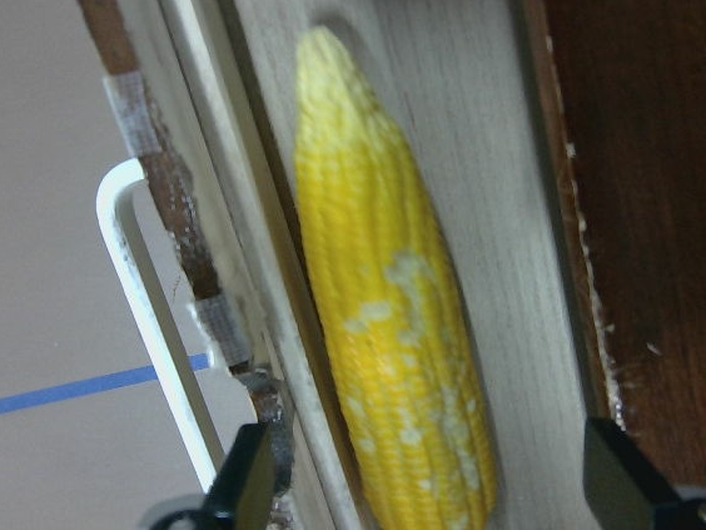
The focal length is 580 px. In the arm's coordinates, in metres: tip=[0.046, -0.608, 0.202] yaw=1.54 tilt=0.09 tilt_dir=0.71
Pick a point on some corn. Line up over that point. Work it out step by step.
Corn: pixel (377, 254)
Spot straight below the gripper: (412, 394)
Offset right in the picture ≈ -0.010 m
Offset up in the picture ≈ 0.047 m
Picture right, in the arm's axes = (cos(yaw), sin(yaw)) = (cos(1.54), sin(1.54)) = (0.031, 1.000)
Picture up, in the arm's axes = (-sin(yaw), cos(yaw)) = (-1.000, 0.031)
Move = offset right * picture right + offset up * picture up = -0.010 * (0.031, 1.000) + 0.047 * (-1.000, 0.031) = (-0.047, -0.009) m
Target = tip + move = (0.046, -0.608) + (-0.047, -0.009) = (-0.001, -0.617) m
Length of the move = sqrt((-0.047)^2 + (-0.009)^2) = 0.048 m
Lined up before the move (within 0.02 m)? 0.048 >= 0.02, so no
